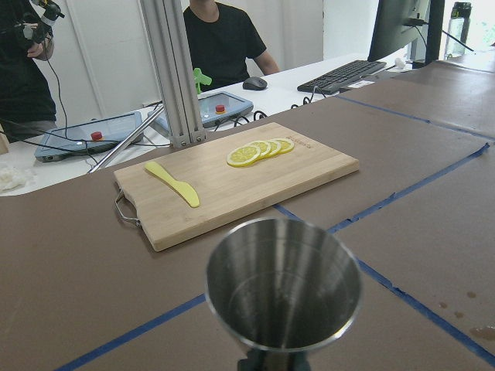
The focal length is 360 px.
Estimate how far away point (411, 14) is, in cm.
111.9
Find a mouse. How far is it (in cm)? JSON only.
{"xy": [253, 83], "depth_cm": 140.0}
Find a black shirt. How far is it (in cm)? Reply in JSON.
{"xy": [220, 44], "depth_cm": 179.4}
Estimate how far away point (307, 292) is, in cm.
15.3
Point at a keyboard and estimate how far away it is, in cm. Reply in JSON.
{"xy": [344, 75], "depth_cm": 136.7}
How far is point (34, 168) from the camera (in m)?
0.96
